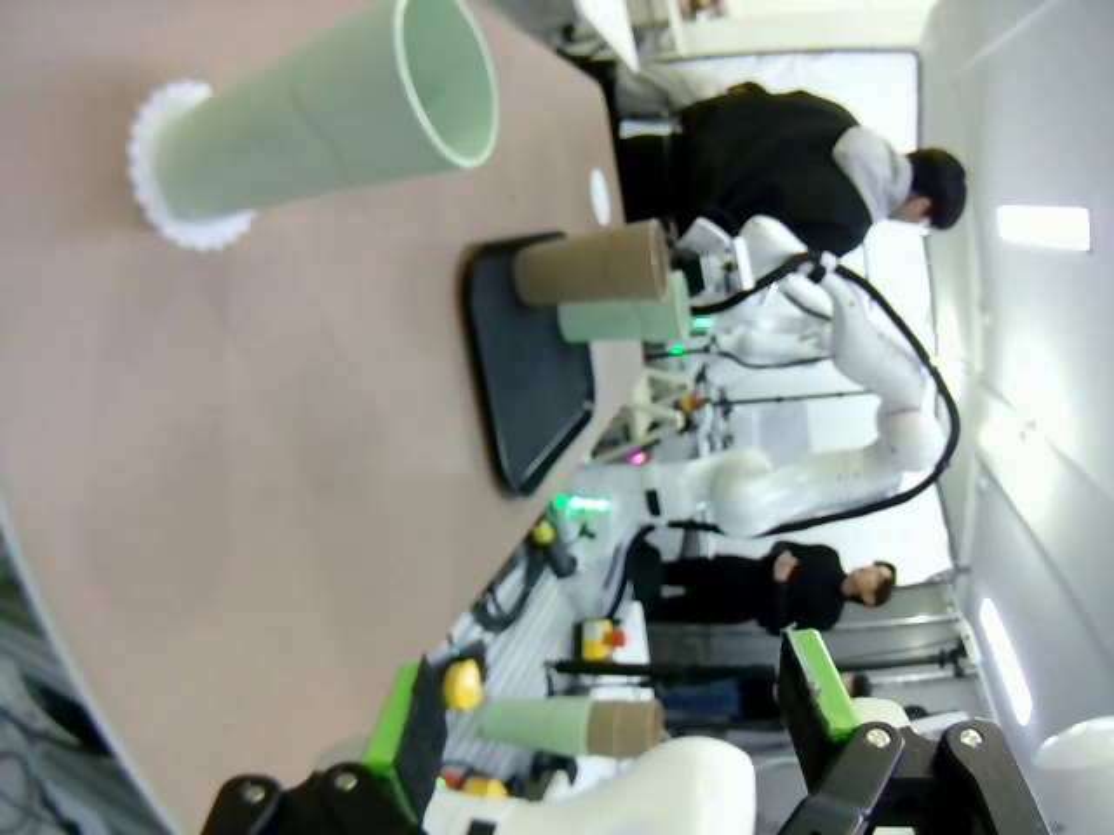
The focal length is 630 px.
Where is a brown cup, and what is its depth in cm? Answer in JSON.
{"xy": [610, 265], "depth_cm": 55.8}
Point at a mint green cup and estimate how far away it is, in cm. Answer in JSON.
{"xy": [389, 96], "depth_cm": 19.9}
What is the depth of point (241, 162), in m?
0.243
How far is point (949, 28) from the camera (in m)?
2.503
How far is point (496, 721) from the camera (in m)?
0.956
